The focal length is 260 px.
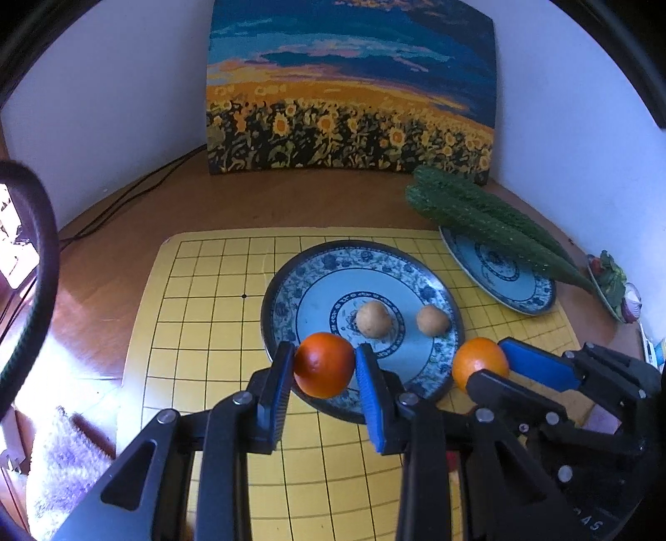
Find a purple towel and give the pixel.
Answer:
(63, 470)

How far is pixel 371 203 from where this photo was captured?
0.295 meters

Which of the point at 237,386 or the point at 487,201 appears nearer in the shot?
the point at 237,386

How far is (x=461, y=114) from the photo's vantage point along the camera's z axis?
315 millimetres

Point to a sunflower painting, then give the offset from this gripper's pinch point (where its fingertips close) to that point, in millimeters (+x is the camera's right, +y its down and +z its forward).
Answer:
[350,96], offset (39, -296, 153)

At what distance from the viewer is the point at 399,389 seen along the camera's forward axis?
0.281 feet

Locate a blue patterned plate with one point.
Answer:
(291, 287)

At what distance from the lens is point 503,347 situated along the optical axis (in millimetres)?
117

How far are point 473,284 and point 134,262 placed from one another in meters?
0.339

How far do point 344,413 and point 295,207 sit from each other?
21.7 centimetres

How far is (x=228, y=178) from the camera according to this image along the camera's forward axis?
30.7 cm

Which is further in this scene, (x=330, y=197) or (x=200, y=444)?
(x=330, y=197)

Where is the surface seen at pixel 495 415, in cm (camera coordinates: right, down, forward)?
(5.7, 4.3, 6.1)

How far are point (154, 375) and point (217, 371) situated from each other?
4.9 centimetres

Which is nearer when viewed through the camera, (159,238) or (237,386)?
(237,386)

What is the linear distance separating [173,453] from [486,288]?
250 mm

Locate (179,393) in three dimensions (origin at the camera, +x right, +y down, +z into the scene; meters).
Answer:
(-0.093, 0.072, 0.137)

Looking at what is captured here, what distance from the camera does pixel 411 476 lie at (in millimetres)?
47

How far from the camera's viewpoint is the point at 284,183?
305 mm

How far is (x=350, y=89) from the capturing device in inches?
10.94
